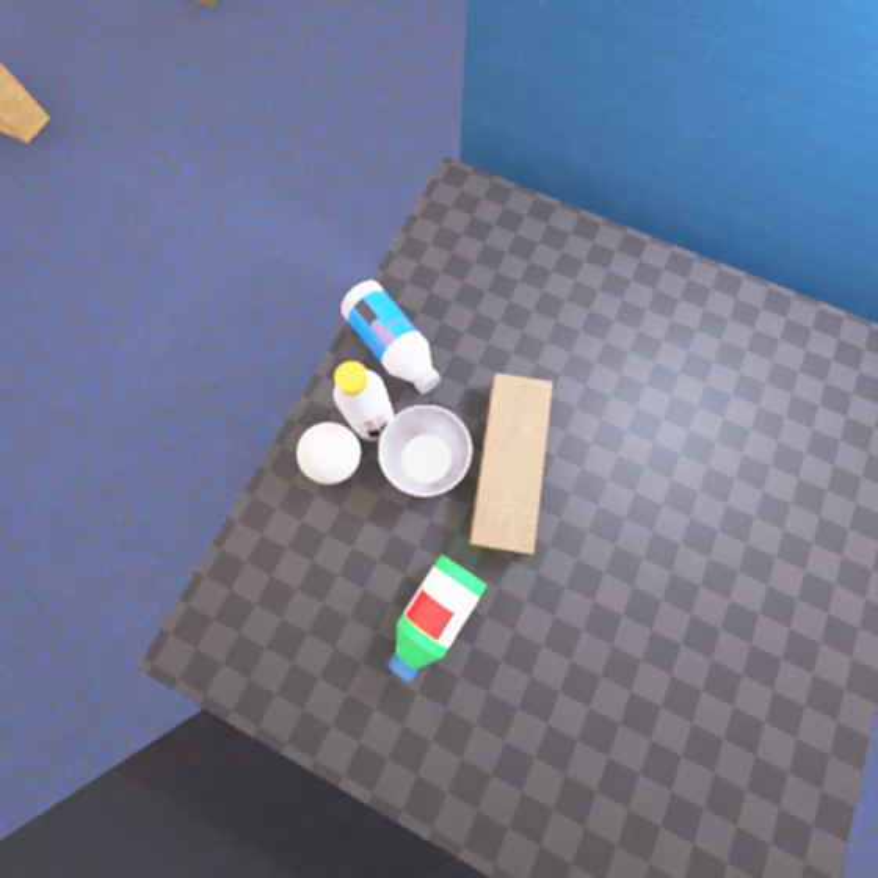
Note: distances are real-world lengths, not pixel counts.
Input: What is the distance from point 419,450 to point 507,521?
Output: ~0.136 meters
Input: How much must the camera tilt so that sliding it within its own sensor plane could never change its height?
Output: ~15°
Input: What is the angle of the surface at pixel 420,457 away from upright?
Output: ~90°
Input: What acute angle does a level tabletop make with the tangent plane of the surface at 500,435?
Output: ~0°
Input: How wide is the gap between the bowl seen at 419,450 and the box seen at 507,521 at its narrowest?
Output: ~0.017 meters
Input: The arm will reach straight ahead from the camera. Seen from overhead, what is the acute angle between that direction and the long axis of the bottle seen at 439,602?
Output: ~35°
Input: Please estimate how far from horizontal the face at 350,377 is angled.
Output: ~0°
